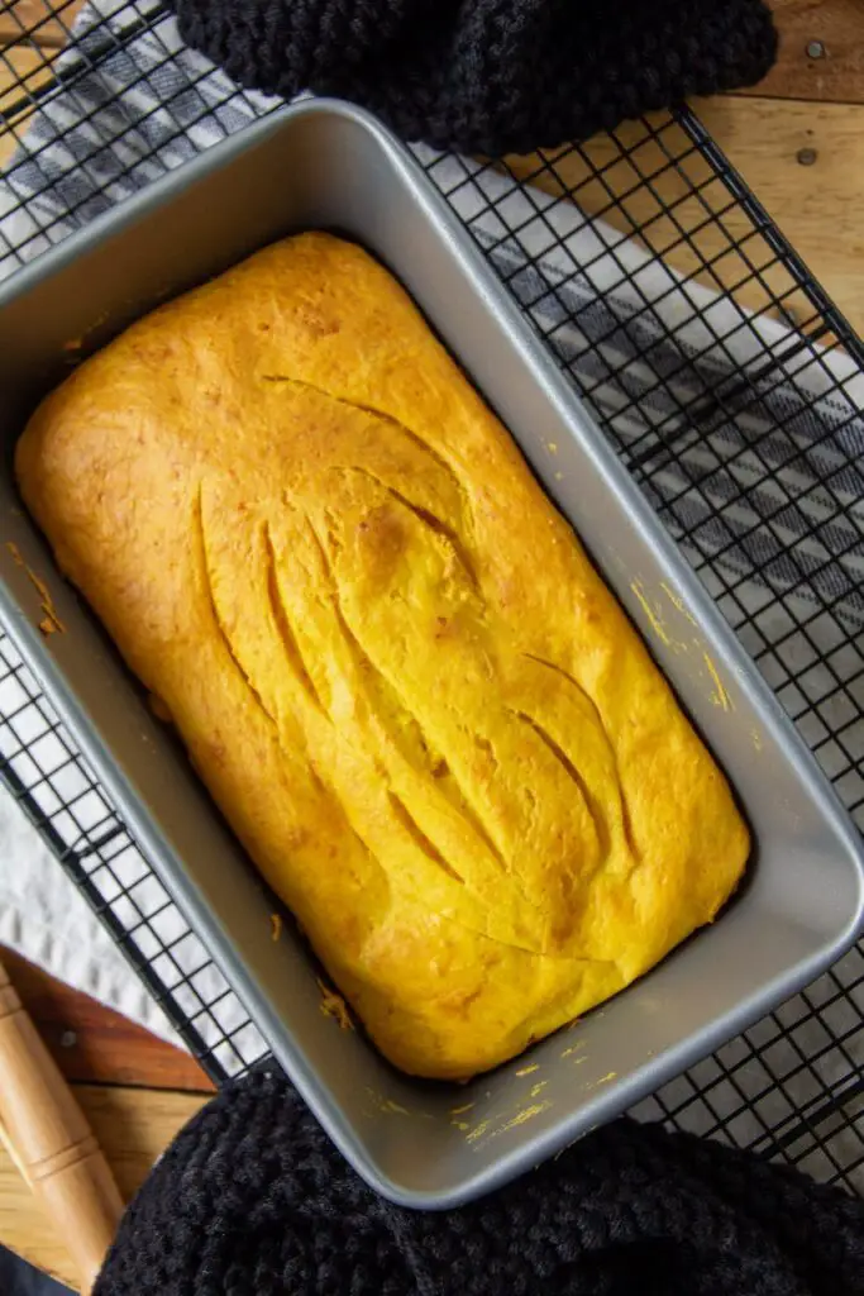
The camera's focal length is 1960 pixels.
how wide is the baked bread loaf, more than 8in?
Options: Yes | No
No

